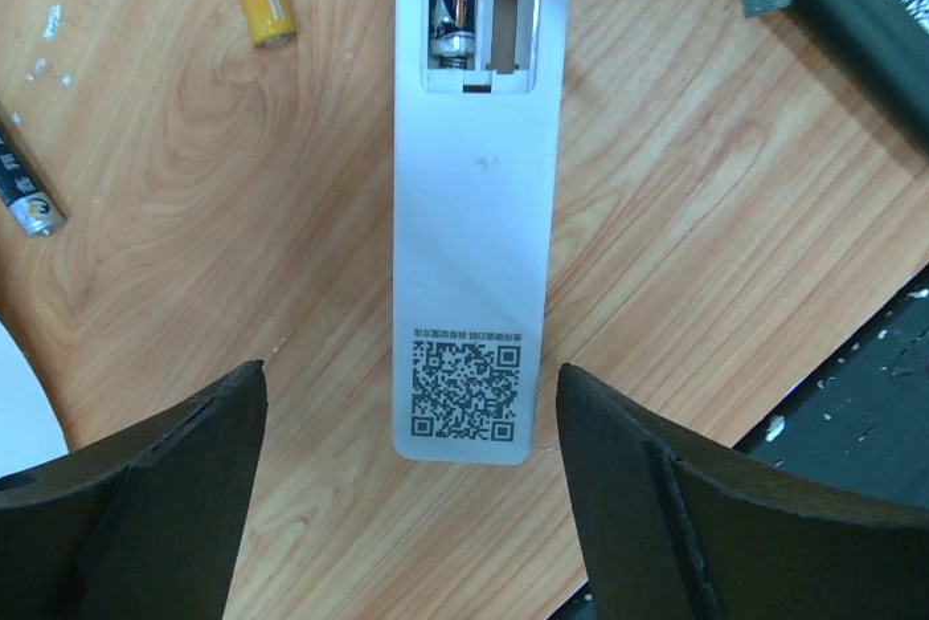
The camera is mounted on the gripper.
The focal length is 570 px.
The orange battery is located 9.1 cm from the end effector's fingertips.
